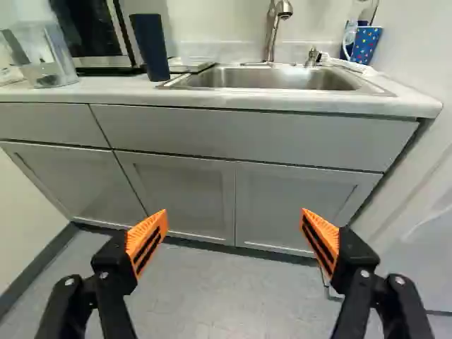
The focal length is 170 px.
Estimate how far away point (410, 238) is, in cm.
45.3
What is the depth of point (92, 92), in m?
0.487
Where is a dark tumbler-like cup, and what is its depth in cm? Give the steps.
Location: (150, 47)
Edge pixels: (139, 49), (165, 44)
Size in the image = sqrt((165 - 139)**2 + (49 - 44)**2) = 26 px
Real size ~ 7.8 cm
Depth = focal length * real size / size in the image = 170 * 7.8 / 26 = 51.0 cm
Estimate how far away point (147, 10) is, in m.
0.629
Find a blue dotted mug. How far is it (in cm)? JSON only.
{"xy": [365, 46], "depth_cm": 64.3}
